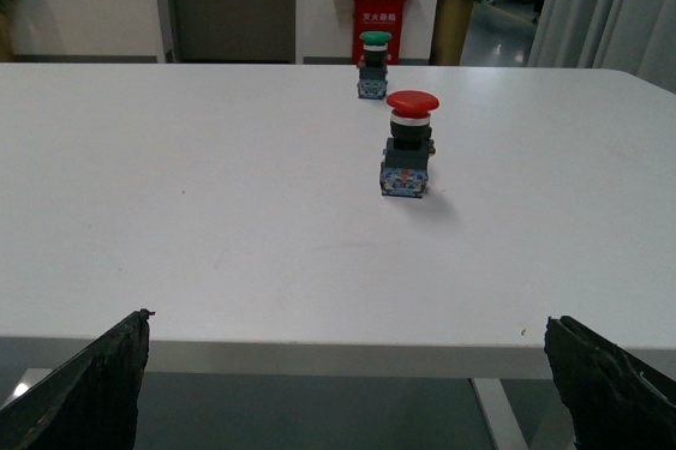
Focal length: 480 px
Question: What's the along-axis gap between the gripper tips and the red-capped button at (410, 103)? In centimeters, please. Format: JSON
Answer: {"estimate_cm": 26}

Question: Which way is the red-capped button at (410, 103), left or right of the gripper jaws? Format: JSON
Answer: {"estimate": "right"}

